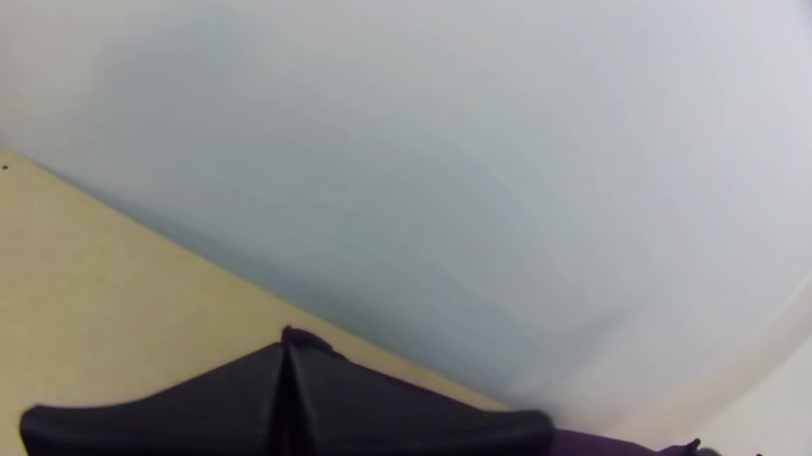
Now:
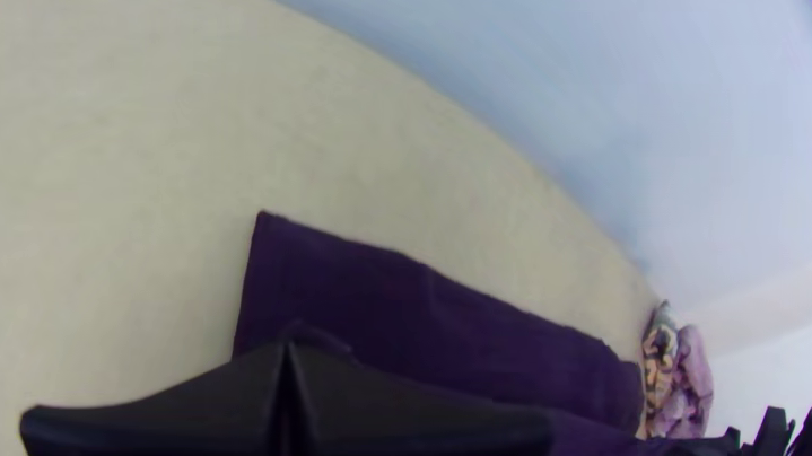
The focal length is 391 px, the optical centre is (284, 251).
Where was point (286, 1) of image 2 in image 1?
[189, 244]
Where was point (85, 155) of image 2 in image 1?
[29, 388]
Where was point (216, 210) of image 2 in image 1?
hidden
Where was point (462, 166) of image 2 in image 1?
hidden
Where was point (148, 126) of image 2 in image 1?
[73, 371]
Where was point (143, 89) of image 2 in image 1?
[70, 338]
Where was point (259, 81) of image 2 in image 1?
[157, 333]
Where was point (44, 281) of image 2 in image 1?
out of view
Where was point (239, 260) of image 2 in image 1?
out of view
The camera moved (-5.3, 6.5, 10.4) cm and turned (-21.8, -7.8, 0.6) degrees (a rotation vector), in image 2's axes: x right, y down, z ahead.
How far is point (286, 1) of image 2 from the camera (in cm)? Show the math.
Same point in image 1: (189, 244)
Lens distortion: too large to triangulate
Depth ≈ 32.0 cm
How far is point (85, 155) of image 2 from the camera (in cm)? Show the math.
Same point in image 1: (29, 388)
Lens distortion: too large to triangulate
Depth ≈ 21.2 cm
